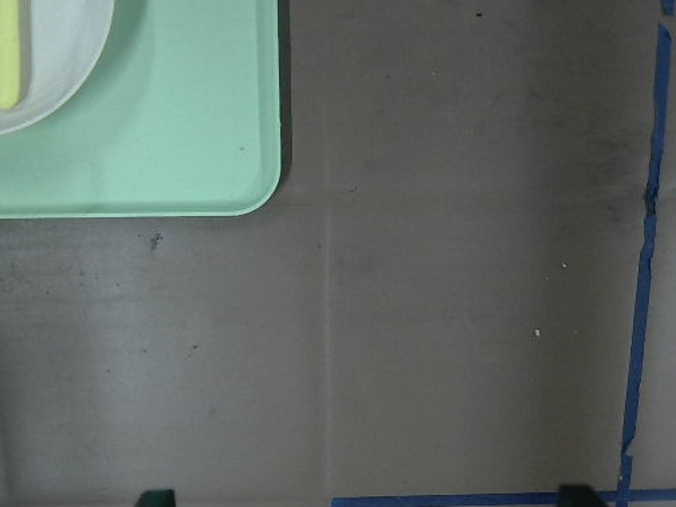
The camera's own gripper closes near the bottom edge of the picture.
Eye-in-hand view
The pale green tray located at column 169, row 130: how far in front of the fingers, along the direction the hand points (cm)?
27.4 cm.
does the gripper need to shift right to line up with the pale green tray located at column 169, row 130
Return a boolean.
False
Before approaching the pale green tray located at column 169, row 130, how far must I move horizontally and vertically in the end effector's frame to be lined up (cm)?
11.4 cm to the left, 13.1 cm up.
